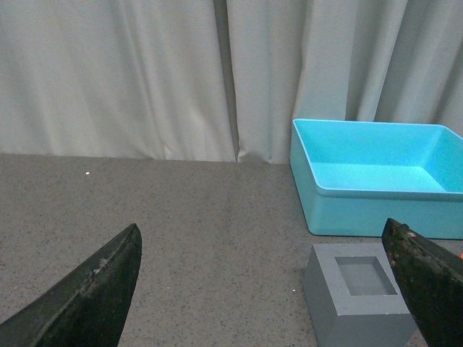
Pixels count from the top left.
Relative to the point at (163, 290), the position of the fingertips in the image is higher.
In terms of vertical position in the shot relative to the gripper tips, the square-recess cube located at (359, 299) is further down.
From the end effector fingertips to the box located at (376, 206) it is 37.4 cm.
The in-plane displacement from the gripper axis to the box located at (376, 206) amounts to 20.1 cm to the right and 17.7 cm down.
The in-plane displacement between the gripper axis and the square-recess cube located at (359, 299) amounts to 11.7 cm to the right and 17.9 cm down.
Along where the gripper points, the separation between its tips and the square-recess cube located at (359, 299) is 10.6 cm.
